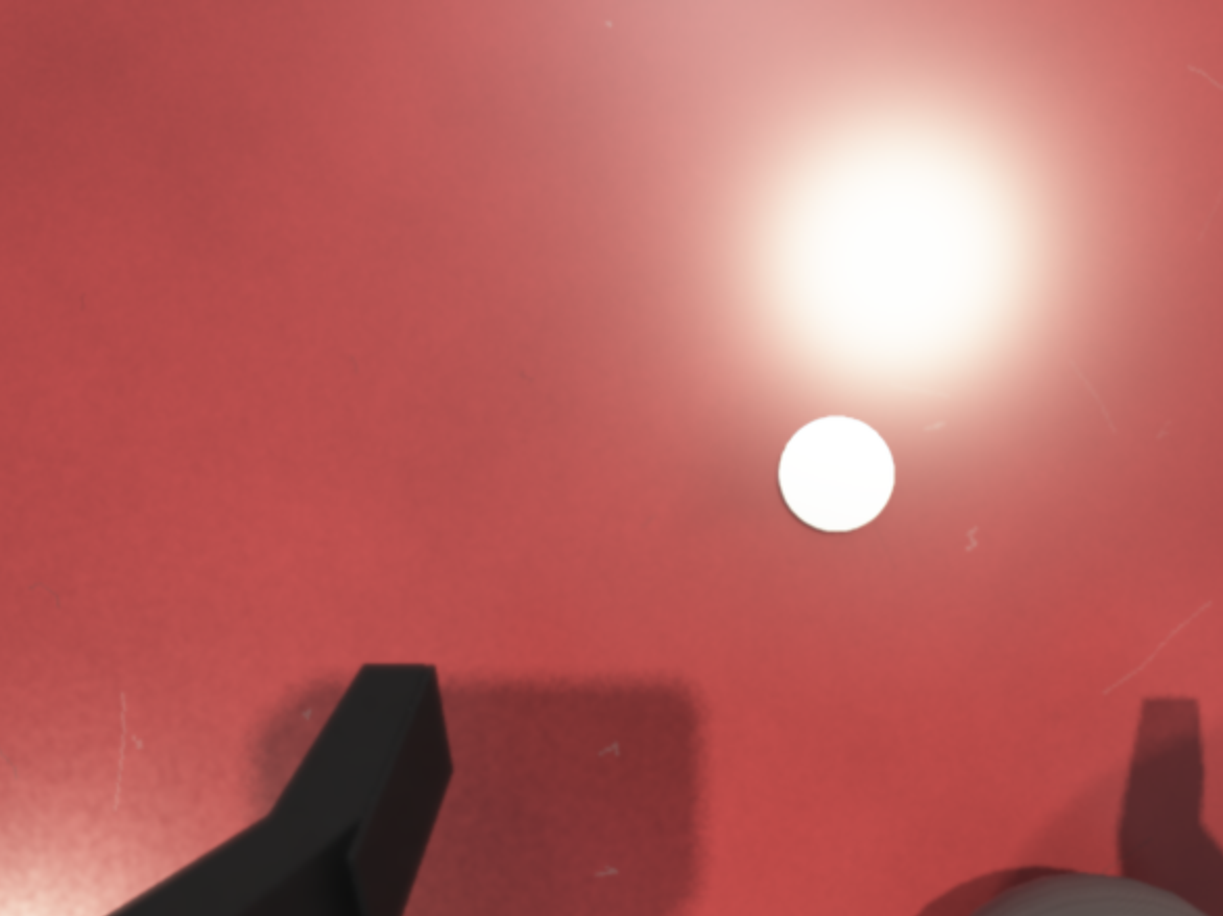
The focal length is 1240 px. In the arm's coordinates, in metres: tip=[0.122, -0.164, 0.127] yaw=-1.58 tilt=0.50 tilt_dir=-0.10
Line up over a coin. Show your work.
Coin: at (835, 474)
Going straight down, the gripper lands at: (852, 659)
Offset right in the image: about -0.002 m
Offset up in the image: about 0.029 m
Image right, in the arm's axes = (cos(yaw), sin(yaw)) = (cos(-1.58), sin(-1.58)) = (-0.009, -1.000)
Image up, in the arm's axes = (-sin(yaw), cos(yaw)) = (1.000, -0.009)
Move = offset right * image right + offset up * image up = -0.002 * (-0.009, -1.000) + 0.029 * (1.000, -0.009) = (0.029, 0.002) m
Goal = tip + move = (0.122, -0.164) + (0.029, 0.002) = (0.151, -0.162) m
Length of the move = sqrt(0.029^2 + 0.002^2) = 0.029 m
Lined up before moving (within 0.02 m)? 0.029 >= 0.02, so no
